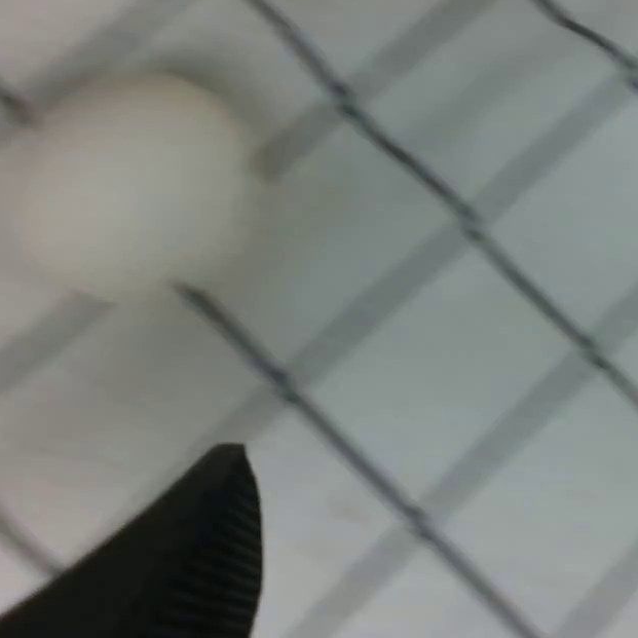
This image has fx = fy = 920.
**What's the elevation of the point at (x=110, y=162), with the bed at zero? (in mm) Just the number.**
32

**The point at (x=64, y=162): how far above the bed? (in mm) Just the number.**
32

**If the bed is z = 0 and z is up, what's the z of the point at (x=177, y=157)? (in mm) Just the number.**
29

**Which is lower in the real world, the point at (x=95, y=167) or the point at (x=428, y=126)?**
point at (x=428, y=126)

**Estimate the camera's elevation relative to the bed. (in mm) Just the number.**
179

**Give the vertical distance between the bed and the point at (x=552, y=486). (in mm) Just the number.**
0

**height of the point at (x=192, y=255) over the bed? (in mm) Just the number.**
25

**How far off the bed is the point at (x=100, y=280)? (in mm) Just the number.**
27

